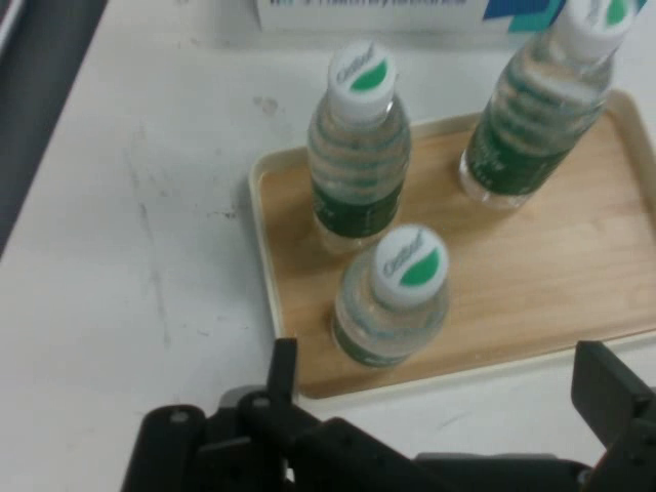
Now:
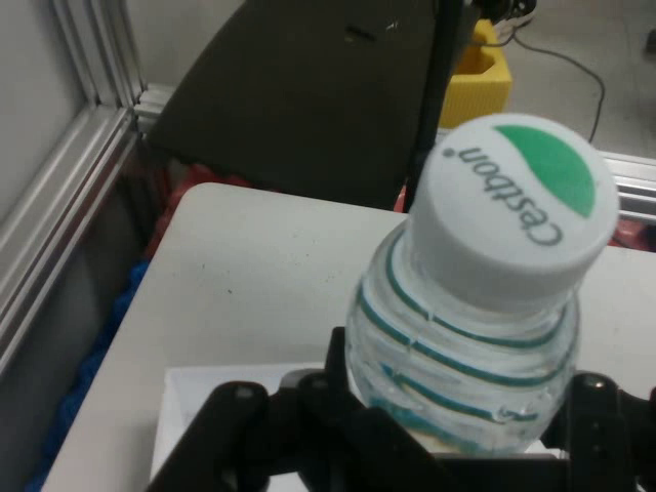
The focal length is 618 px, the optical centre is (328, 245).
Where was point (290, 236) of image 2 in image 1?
out of view
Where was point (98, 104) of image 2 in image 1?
out of view
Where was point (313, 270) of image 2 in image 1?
out of view
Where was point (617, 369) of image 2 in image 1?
out of view
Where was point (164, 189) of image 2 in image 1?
out of view
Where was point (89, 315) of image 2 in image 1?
out of view
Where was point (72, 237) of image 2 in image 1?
out of view
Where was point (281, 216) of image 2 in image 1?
out of view
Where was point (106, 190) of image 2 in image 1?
out of view
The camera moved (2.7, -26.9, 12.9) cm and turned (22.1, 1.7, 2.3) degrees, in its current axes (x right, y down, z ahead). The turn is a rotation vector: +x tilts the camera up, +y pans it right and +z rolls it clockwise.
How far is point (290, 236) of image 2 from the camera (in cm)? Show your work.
Match in image 1: out of view, so can't triangulate
Estimated depth ≈ 69.0 cm
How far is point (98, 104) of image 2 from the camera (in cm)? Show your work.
Match in image 1: out of view, so can't triangulate
Estimated depth ≈ 79.5 cm
